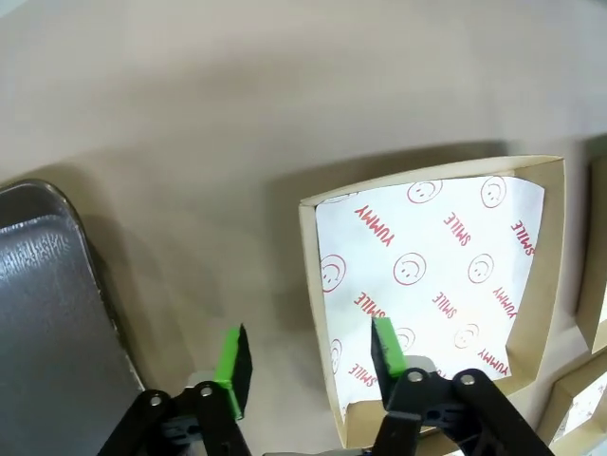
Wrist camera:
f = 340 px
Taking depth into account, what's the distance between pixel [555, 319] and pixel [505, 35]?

Around 7.5 inches

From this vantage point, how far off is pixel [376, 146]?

Around 6.0 inches

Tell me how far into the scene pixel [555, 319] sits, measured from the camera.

Around 7.6 inches

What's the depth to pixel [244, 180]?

Around 6.0 inches

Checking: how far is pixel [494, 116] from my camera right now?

Around 6.0 inches

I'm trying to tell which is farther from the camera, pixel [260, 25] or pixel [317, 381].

Pixel [317, 381]

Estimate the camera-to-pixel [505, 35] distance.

Around 5.5 inches

